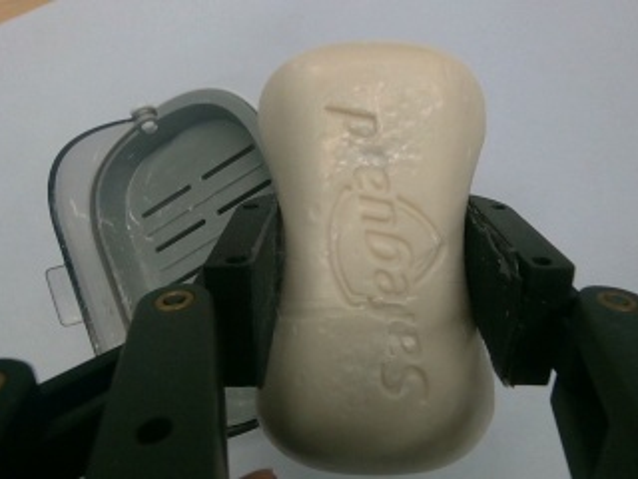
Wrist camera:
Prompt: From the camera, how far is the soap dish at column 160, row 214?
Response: about 7.2 in

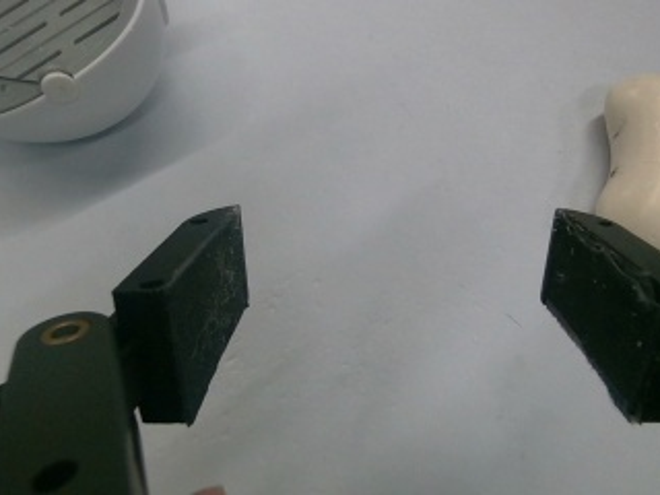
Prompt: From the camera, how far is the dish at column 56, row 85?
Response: about 5.7 in

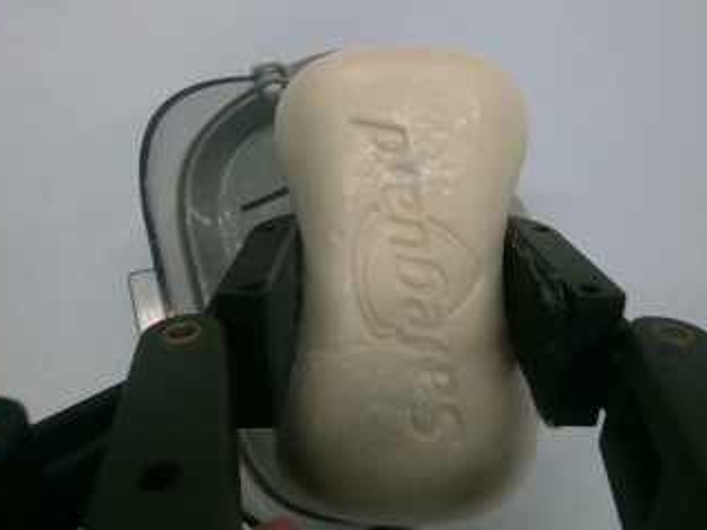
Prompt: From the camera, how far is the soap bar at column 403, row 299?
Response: about 3.6 in

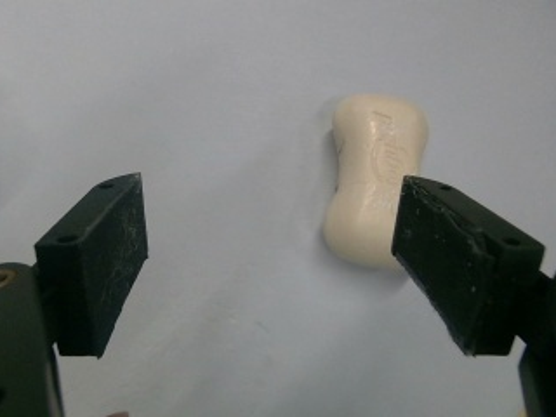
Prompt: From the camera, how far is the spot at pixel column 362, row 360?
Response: about 7.0 in

